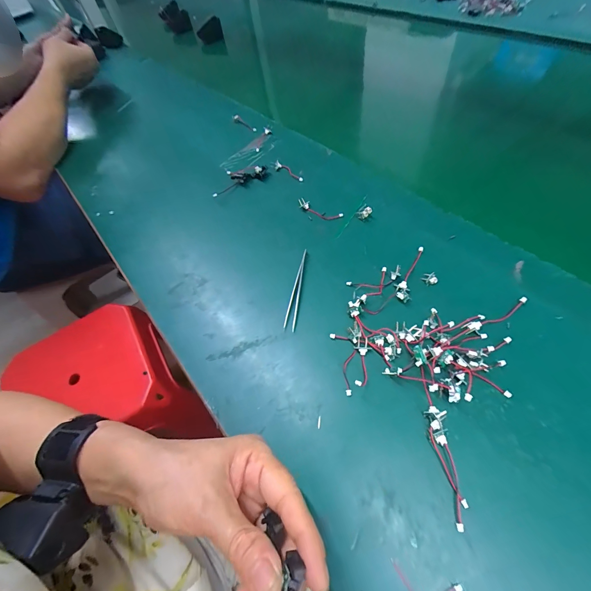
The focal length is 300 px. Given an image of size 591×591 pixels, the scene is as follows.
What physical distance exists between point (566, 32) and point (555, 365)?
3.007ft

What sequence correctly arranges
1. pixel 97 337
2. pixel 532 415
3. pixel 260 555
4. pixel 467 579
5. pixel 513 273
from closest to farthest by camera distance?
pixel 260 555
pixel 467 579
pixel 532 415
pixel 513 273
pixel 97 337

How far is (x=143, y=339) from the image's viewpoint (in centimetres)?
74.5

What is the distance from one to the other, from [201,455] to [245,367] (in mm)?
104

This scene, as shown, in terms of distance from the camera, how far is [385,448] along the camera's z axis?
24.1 centimetres

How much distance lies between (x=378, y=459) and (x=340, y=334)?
11.0cm

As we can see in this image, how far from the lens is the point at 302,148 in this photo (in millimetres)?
510

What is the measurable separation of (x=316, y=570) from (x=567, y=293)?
0.323 meters

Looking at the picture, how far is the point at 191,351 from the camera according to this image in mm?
316

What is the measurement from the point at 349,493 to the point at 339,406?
6.3cm

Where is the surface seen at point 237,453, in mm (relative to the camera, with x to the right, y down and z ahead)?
(-39, 107, 205)

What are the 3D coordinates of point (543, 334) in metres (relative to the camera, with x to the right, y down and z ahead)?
(0.225, 0.036, 0.274)

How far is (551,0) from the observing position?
761 mm

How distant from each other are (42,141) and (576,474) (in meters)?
0.974

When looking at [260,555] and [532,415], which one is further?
[532,415]

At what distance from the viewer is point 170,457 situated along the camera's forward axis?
0.655 ft

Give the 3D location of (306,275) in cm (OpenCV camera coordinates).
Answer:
(1.2, -2.3, 34.6)

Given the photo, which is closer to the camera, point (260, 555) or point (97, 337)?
point (260, 555)

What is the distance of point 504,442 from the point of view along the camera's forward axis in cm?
23.1

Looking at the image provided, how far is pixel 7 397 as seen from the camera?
0.280 meters

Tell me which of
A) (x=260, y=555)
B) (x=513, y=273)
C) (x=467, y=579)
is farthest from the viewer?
(x=513, y=273)

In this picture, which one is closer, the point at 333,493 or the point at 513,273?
the point at 333,493

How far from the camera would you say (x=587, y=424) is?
0.757 ft
